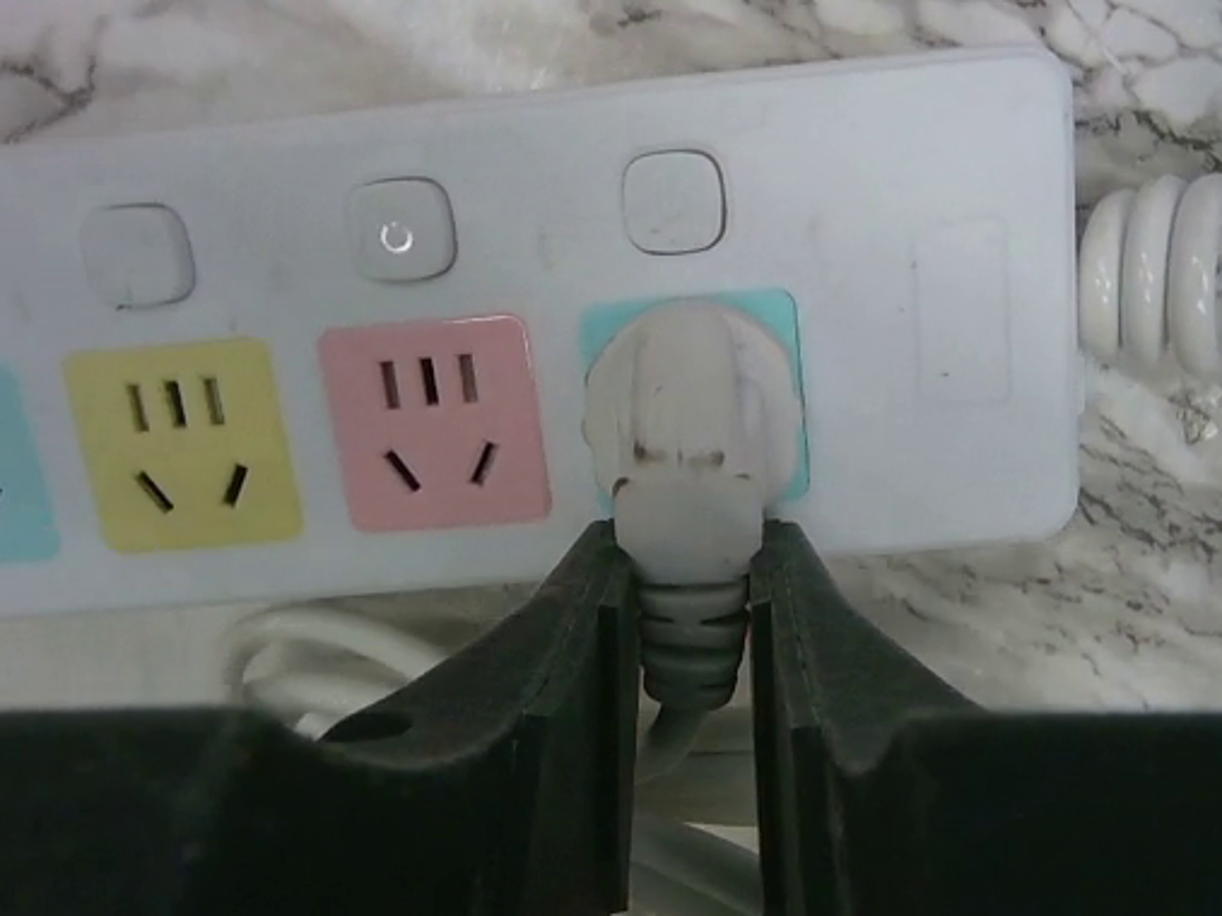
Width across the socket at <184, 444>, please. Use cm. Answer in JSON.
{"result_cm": 3}
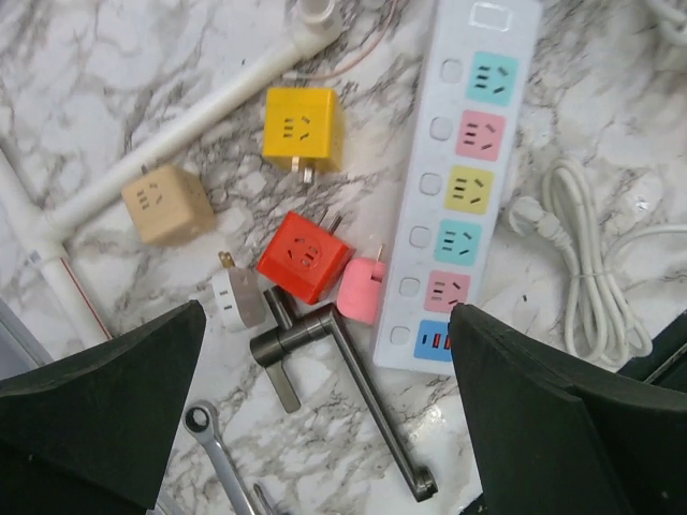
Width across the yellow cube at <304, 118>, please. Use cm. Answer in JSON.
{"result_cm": 7}
